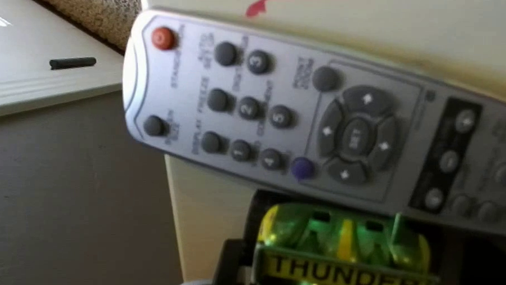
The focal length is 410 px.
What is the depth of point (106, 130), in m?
0.55
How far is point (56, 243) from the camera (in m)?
0.33
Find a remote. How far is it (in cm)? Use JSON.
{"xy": [297, 114], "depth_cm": 12.2}
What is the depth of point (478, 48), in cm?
13.1
